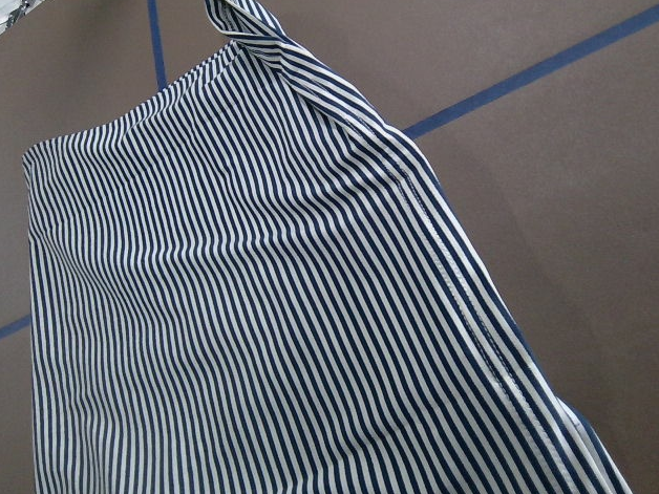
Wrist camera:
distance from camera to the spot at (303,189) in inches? 12
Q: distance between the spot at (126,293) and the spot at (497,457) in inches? 11
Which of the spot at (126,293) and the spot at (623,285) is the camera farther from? spot at (126,293)
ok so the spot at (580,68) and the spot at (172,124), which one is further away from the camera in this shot spot at (172,124)
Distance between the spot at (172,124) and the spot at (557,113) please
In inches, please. 11
